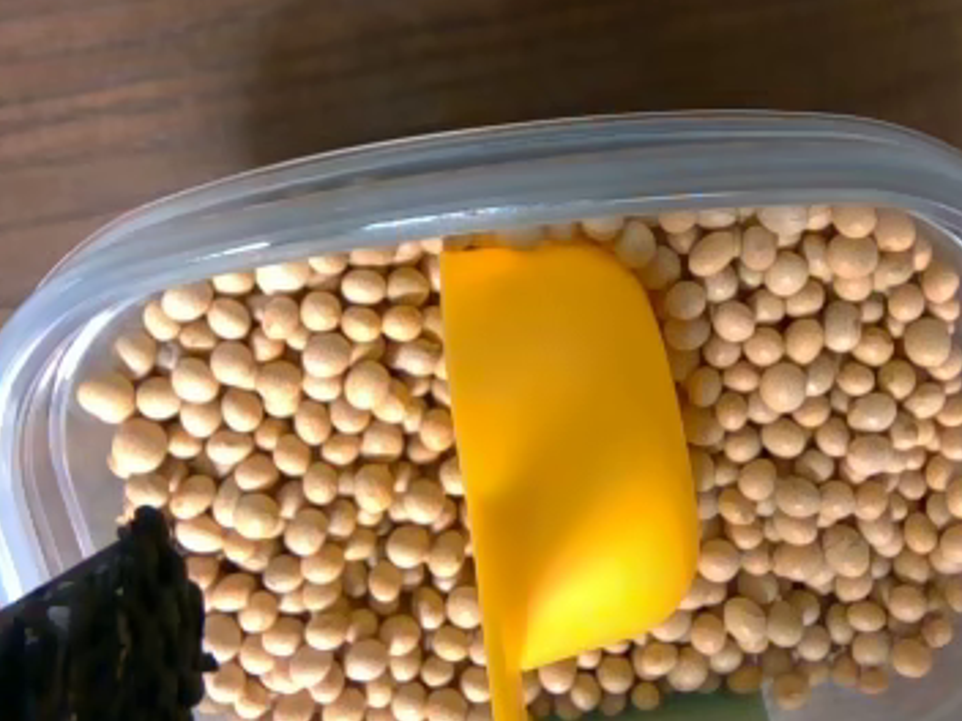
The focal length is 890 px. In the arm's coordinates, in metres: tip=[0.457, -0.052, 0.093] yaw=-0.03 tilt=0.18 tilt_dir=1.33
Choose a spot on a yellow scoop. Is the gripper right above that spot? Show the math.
Yellow scoop: pixel (564, 394)
Going straight down, the gripper lands at: (598, 444)
Gap right in the image ≈ -0.005 m
Gap up in the image ≈ 0.007 m
Image right, in the arm's axes = (cos(yaw), sin(yaw)) = (cos(-0.03), sin(-0.03)) = (1.000, -0.030)
Image up, in the arm's axes = (-sin(yaw), cos(yaw)) = (0.030, 1.000)
Move = gap right × image right + gap up × image up = -0.005 × (1.000, -0.030) + 0.007 × (0.030, 1.000) = (-0.005, 0.007) m
Target = tip + move = (0.457, -0.052) + (-0.005, 0.007) = (0.452, -0.045) m
Length of the move = √((-0.005)² + 0.007²) = 0.009 m
Lined up (within 0.02 m)? 0.009 < 0.02, so yes
